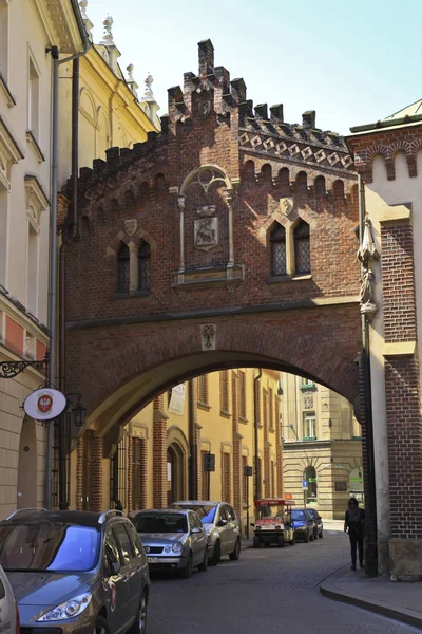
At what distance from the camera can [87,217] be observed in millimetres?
23406

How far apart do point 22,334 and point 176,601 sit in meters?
6.59

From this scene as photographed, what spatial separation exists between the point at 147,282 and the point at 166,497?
10.7 meters

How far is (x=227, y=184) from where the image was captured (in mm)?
22344

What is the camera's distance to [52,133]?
22.0 metres

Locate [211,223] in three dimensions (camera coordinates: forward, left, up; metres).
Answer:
(22.28, -0.01, 2.25)

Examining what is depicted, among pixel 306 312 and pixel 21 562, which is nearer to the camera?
pixel 21 562

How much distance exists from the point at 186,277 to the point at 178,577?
6.96 meters

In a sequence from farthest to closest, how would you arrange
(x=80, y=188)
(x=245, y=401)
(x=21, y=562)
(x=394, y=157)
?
(x=245, y=401), (x=80, y=188), (x=394, y=157), (x=21, y=562)

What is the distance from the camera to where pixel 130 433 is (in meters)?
28.1

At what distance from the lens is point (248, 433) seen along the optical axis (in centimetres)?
4291

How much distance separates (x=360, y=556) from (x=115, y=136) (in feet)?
50.8

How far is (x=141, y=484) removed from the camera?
29.4 m

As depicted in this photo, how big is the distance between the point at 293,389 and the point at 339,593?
173ft

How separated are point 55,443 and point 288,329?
6.24m

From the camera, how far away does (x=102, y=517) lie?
10.4m

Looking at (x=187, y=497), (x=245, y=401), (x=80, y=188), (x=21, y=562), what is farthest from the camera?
(x=245, y=401)

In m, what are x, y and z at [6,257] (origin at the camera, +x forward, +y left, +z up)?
(17.66, 3.90, 1.14)

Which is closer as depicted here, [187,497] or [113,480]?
[113,480]

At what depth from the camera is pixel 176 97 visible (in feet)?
76.1

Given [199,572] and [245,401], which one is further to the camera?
[245,401]

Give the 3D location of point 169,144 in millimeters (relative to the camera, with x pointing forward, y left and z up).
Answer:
(23062, 1040, 4303)

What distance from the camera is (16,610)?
21.4 feet
